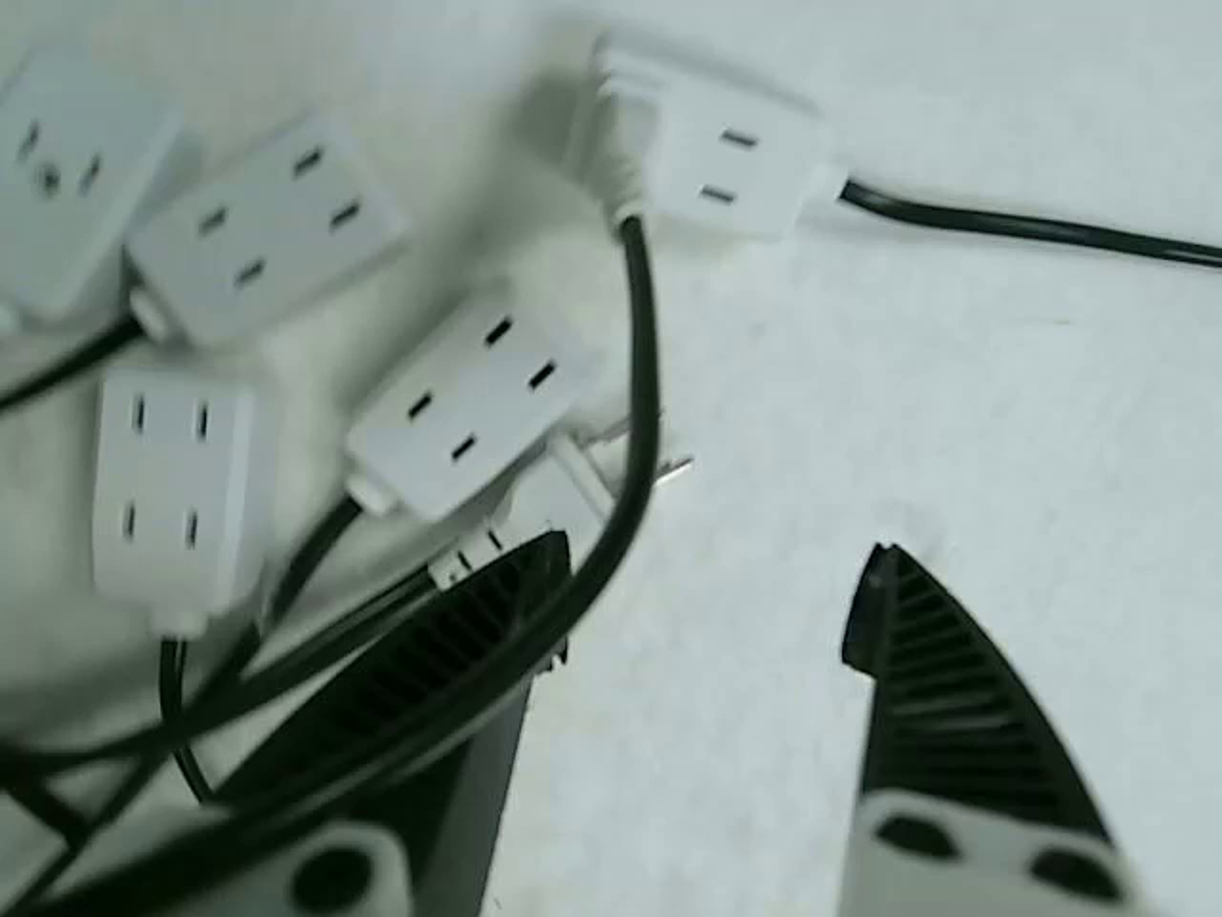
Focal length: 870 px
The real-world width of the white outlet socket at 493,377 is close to 3.0 centimeters.
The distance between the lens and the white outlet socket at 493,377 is 17.9 centimeters.
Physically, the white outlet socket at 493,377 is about 5.7 centimeters in length.
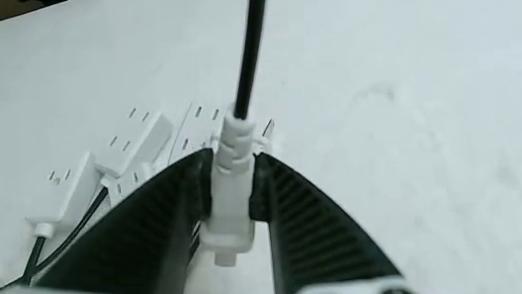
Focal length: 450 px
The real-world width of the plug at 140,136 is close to 3.1 centimeters.
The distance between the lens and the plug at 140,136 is 28.4 centimeters.
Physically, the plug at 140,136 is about 4.9 centimeters in length.
